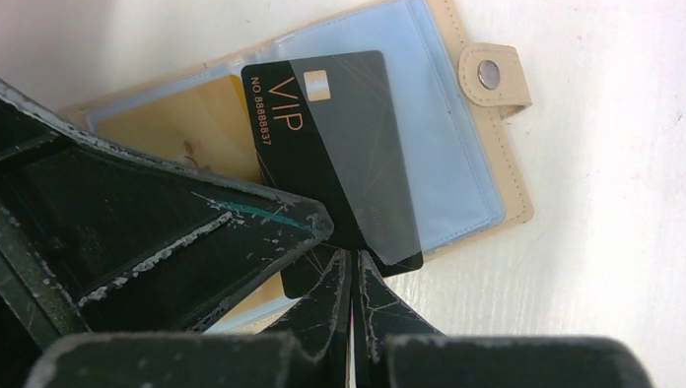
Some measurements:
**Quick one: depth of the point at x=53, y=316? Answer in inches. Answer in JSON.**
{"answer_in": 3.6}

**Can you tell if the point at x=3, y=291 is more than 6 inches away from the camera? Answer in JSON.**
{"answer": false}

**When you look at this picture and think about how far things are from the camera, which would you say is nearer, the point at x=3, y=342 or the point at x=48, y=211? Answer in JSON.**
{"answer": "point at x=3, y=342"}

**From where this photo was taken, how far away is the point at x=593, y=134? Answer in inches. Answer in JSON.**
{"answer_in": 6.9}

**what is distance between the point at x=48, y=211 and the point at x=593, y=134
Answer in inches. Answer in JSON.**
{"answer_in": 7.6}

